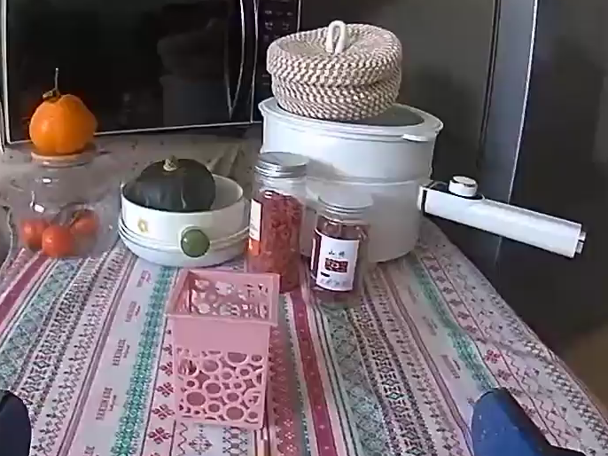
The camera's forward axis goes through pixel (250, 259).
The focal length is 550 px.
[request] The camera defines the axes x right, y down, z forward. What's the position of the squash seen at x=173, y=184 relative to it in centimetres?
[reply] -9.6, -7.3, 64.4
